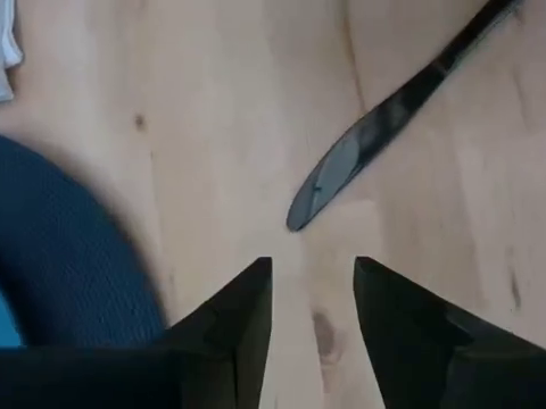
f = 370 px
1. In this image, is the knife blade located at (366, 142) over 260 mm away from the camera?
no
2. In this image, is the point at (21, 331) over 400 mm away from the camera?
no
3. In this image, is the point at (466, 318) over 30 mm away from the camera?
yes
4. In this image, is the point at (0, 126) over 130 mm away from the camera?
yes
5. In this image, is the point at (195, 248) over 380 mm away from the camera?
no
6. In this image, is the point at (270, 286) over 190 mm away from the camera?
no
